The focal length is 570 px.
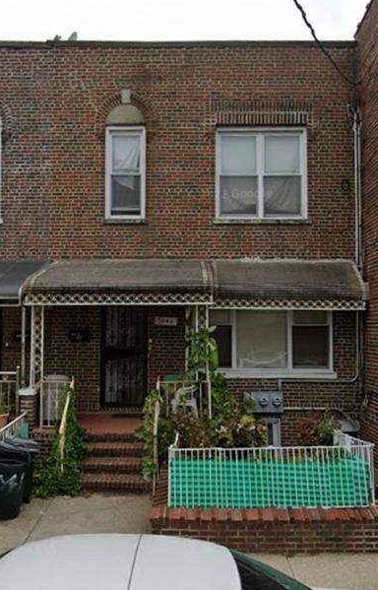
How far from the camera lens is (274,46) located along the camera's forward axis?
10.9 m

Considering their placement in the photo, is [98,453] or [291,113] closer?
[98,453]

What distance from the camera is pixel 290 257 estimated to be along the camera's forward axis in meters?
10.9

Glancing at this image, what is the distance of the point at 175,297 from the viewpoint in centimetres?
917

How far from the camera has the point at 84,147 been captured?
11.0 metres

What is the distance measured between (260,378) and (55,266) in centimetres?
436

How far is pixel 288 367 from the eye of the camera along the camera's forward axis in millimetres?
10884

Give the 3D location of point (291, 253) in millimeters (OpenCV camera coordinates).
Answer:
(1966, -795, 10881)

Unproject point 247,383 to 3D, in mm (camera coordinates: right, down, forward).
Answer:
(1094, 1652, 10769)

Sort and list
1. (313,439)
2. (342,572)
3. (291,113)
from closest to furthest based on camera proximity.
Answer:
(342,572)
(313,439)
(291,113)

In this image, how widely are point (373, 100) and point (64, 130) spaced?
582 centimetres

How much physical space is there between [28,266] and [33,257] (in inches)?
17.1

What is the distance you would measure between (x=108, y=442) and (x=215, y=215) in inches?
183

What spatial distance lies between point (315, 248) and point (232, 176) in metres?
2.12

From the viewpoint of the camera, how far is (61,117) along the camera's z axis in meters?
11.0

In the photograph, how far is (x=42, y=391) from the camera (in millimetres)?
8979

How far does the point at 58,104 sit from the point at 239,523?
8.44m

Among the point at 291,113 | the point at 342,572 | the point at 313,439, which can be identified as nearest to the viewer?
the point at 342,572

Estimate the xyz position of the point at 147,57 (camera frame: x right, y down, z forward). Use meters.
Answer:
(-0.82, -4.68, 10.93)

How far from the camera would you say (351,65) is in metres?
10.9

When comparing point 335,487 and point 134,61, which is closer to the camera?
point 335,487

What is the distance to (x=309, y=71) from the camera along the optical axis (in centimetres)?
1090

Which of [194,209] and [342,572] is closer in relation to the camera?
[342,572]
